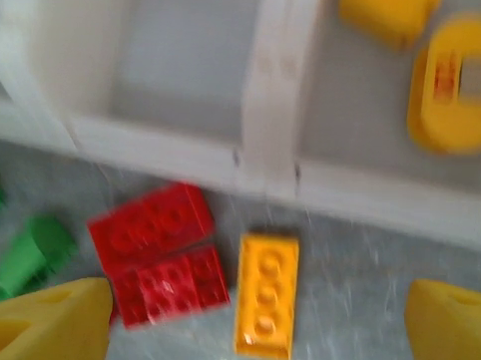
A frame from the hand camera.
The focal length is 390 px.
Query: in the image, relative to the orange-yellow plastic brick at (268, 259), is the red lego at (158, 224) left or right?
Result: left
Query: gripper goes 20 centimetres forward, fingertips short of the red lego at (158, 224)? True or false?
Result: false
